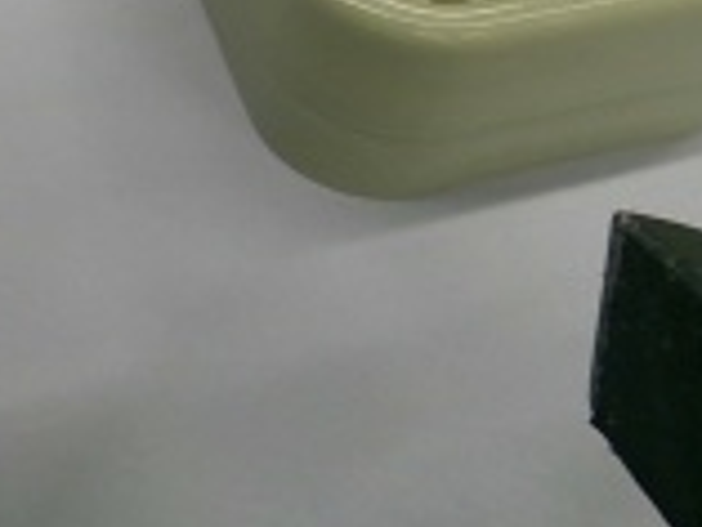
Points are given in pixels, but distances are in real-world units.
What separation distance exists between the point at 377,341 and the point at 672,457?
0.164ft

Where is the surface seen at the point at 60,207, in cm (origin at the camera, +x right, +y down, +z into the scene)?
(-4.2, -0.8, 13.6)

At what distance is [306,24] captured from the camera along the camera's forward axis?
128mm

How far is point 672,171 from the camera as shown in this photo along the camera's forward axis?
0.532 ft

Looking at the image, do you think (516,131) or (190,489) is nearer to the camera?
(190,489)

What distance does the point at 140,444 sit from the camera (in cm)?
12.2

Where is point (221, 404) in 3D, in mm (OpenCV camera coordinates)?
(-17, 18, 127)

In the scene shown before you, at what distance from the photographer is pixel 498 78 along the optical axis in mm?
135

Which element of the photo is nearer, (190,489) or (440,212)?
(190,489)

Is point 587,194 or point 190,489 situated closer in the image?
point 190,489

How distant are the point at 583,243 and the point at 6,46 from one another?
3.72 inches

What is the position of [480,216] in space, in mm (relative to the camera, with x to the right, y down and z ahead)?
(19, -7, 150)

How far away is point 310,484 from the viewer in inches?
4.87

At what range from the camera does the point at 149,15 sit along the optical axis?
158mm

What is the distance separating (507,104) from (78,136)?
0.063 m

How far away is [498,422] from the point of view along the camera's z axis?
0.133m

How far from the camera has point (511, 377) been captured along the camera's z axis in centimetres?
13.7

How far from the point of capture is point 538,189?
0.155 meters

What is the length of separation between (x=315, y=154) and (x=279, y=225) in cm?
1.2
